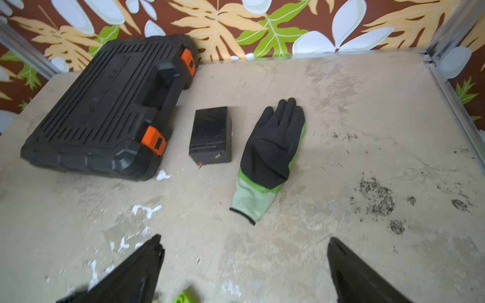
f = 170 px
(1) If grasping right here misses the orange latch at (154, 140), was the gripper too far to the right or left in the camera view?
Solution: right
(2) Which direction would be a mistaken instruction for sliding from the black-and-green work glove over to the orange latch in this image, left or right?
Solution: right
